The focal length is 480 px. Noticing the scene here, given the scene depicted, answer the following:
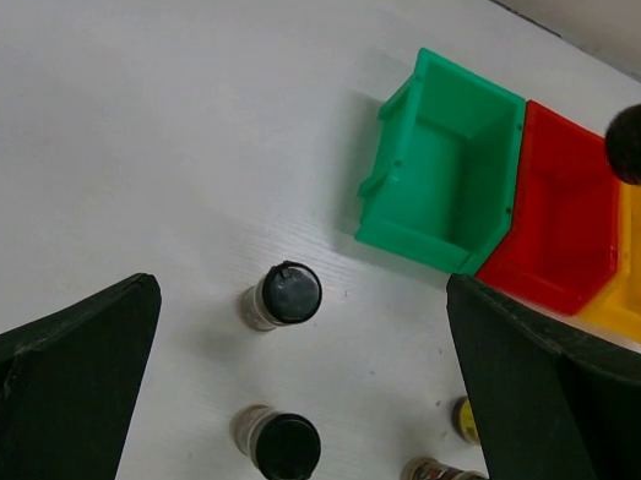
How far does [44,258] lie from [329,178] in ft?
0.82

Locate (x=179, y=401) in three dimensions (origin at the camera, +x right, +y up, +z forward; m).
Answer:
(-0.109, -0.124, 0.371)

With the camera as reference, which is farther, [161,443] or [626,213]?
[626,213]

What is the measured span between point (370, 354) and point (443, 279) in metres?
0.11

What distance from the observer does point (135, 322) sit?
0.430 feet

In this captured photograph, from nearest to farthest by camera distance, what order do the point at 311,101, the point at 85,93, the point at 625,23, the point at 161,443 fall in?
the point at 161,443
the point at 85,93
the point at 311,101
the point at 625,23

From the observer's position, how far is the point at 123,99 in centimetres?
41.4

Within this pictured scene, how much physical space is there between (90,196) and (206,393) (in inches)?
7.24

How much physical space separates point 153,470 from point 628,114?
45.3cm

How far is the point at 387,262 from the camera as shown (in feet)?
1.50

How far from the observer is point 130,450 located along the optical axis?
1.158 ft

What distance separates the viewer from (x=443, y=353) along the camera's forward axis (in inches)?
17.76

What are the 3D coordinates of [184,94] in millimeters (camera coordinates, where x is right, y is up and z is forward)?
(-124, 132, 433)

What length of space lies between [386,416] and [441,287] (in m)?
0.13

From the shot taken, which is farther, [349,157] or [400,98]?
[349,157]

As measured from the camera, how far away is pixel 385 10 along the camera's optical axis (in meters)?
0.53

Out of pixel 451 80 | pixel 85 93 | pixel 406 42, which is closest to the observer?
pixel 85 93

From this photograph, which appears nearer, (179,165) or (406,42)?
(179,165)

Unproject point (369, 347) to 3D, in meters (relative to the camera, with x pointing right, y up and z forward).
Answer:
(0.044, -0.096, 0.430)

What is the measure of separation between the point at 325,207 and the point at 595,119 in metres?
0.39

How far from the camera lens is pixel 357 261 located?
44.7cm

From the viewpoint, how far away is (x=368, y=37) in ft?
1.69

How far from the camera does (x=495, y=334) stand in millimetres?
111
